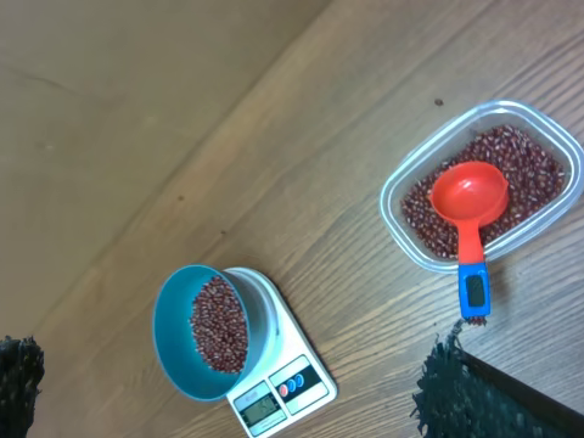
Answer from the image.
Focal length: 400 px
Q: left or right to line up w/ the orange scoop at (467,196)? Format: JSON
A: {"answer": "right"}
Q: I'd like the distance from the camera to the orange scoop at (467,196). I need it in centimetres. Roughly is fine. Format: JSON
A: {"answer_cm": 37}
